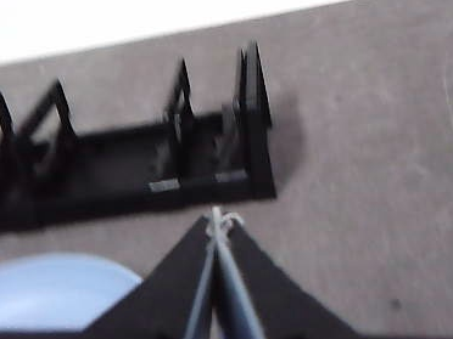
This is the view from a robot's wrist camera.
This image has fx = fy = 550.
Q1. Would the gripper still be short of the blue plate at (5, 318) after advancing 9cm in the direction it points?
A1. yes

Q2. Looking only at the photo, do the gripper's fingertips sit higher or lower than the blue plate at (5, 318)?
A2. higher

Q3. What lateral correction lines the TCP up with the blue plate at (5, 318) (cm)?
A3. left 12.9cm

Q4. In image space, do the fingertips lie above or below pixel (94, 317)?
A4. above

